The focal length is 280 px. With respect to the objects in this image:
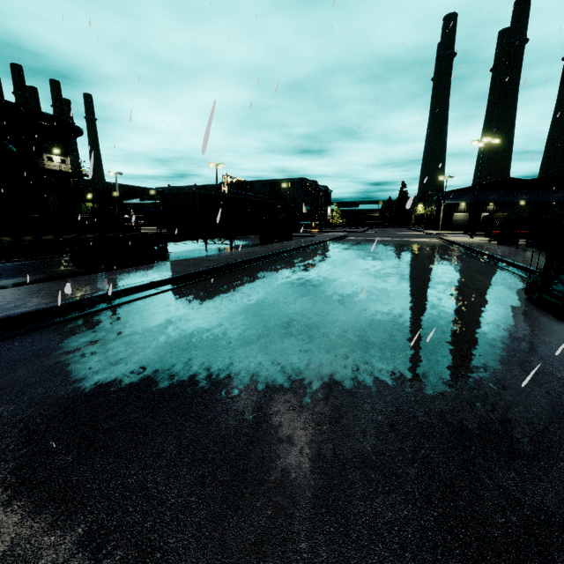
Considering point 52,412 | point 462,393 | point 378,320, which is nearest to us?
point 52,412

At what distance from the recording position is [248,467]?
234cm

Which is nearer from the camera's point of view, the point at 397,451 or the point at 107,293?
the point at 397,451

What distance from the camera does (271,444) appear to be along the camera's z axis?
259 centimetres

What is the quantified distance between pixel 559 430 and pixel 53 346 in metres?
6.70

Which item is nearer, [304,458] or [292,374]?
[304,458]

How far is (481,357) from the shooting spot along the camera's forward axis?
14.0ft

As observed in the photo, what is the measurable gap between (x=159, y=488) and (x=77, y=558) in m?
0.54

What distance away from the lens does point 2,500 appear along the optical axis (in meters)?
2.06

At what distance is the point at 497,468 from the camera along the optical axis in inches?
92.4

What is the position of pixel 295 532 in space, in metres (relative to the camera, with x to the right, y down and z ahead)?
(0.09, 1.65, 1.85)

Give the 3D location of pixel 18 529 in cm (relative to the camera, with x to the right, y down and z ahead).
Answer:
(-175, 164, 187)

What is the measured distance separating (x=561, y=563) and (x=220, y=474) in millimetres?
2254

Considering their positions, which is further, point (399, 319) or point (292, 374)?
point (399, 319)

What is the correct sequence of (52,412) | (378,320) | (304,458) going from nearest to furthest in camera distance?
(304,458), (52,412), (378,320)

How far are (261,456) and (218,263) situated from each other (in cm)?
1021

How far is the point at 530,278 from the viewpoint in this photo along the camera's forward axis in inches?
289

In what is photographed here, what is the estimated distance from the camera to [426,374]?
3.80m

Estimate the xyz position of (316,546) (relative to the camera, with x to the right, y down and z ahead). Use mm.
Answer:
(219, 1665, 1773)

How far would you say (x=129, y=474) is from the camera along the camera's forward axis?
89.5 inches

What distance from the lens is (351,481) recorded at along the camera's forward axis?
2221mm

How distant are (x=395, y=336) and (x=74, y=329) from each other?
5961 mm

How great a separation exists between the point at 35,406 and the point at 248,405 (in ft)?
7.65
